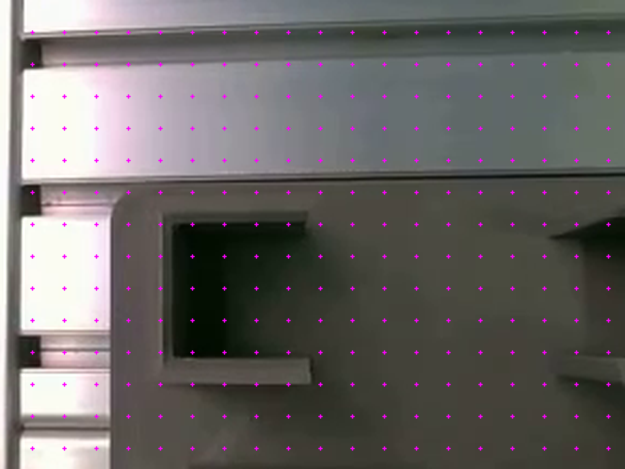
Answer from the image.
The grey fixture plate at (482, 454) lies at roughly 21.3 centimeters from the camera.
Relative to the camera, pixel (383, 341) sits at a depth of 21.5 centimeters.
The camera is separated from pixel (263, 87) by 22.5 centimeters.
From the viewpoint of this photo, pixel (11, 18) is 22.1 centimeters away.
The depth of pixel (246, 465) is 20.9 centimeters.
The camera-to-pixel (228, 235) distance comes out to 20.9 centimeters.
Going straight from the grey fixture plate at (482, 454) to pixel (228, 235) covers 8.1 centimeters.
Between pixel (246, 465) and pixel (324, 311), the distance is 4.2 centimeters.
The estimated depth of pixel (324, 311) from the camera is 21.5 centimeters.
